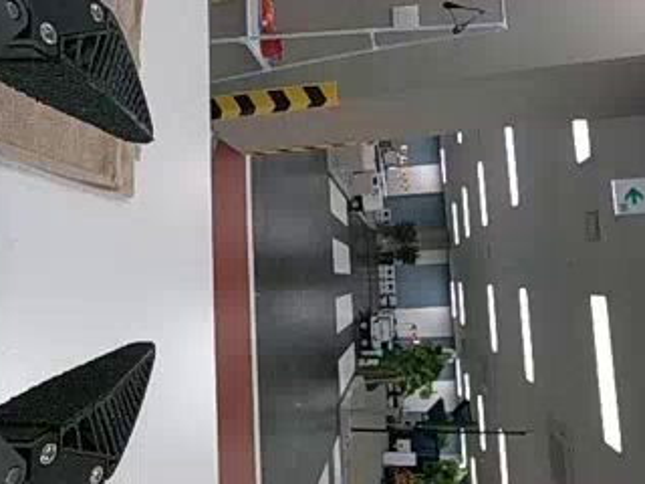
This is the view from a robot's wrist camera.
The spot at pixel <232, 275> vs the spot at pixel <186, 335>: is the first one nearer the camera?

No.

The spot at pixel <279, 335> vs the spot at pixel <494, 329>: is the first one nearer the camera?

Yes.

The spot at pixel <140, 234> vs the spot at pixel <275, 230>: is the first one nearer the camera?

Yes.

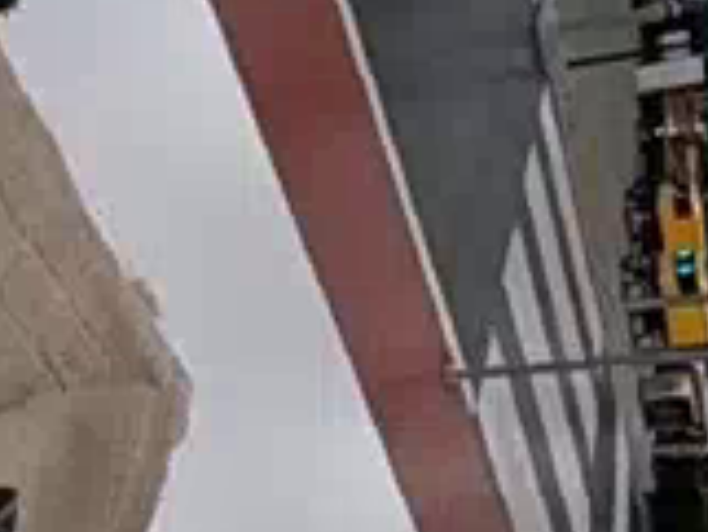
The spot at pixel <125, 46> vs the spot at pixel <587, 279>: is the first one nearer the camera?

Yes.

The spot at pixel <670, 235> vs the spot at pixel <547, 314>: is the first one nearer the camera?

No.

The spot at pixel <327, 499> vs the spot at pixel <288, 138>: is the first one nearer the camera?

Yes.

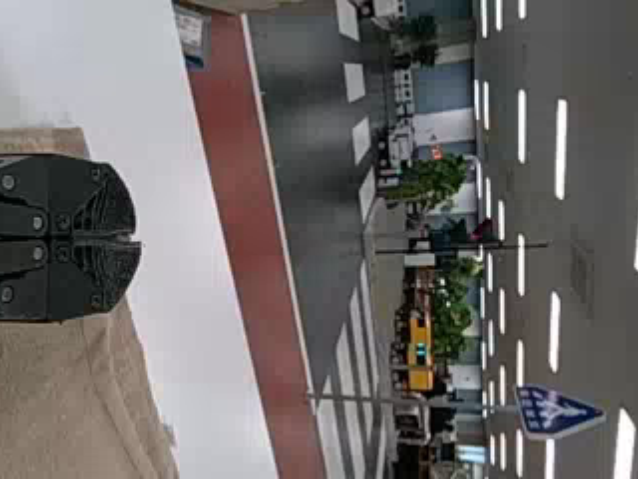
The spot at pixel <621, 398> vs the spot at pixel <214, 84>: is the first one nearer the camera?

No.

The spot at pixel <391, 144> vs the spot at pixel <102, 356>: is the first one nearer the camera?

No.

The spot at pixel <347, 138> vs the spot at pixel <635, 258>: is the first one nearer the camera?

No.

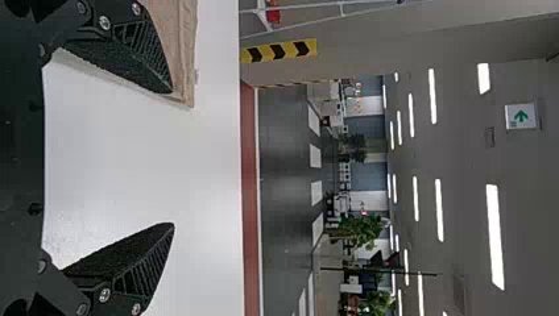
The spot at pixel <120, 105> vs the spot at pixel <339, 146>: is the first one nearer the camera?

Yes.

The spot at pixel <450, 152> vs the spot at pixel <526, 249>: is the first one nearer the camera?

No.

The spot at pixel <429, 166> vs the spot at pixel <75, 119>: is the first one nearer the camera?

No.

